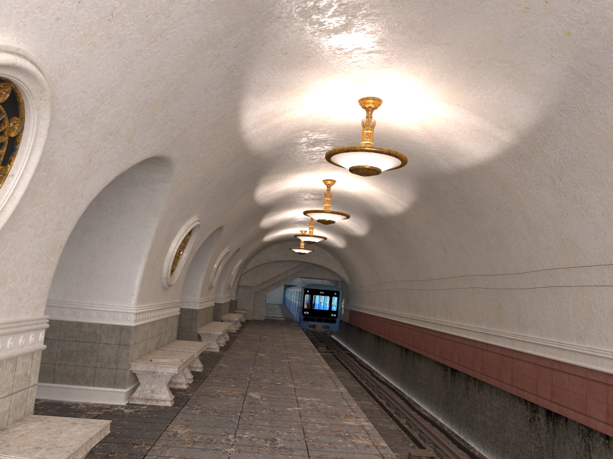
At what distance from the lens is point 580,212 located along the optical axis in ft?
19.8

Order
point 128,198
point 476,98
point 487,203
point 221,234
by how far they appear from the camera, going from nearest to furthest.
1. point 476,98
2. point 128,198
3. point 487,203
4. point 221,234

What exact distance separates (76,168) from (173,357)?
4349 mm

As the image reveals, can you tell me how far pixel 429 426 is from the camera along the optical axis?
11.4 m

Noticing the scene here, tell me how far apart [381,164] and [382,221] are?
7.24 metres

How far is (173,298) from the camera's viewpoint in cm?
932

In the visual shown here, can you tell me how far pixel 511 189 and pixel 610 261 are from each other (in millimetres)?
1645

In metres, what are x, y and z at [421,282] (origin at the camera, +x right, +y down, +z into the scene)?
(2.90, 1.33, 13.35)

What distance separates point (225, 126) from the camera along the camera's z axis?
238 inches

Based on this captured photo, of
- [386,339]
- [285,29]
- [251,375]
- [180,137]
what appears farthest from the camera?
[386,339]

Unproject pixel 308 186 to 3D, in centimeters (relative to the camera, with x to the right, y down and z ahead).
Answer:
(5, -98, 1195)

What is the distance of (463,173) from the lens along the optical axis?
7811 mm

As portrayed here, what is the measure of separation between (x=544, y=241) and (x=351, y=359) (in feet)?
46.8

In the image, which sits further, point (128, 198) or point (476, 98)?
point (128, 198)

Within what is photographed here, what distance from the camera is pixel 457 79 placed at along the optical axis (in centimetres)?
558

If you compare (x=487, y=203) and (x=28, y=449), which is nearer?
(x=28, y=449)

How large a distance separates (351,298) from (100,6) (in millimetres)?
23484

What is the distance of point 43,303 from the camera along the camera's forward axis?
13.2 feet

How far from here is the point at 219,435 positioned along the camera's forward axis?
561 centimetres

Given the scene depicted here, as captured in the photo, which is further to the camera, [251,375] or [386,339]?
[386,339]

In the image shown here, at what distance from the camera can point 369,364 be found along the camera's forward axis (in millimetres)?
20516

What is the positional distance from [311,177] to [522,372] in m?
5.44

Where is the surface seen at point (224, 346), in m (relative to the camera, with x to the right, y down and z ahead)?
(-2.15, 3.07, 13.88)
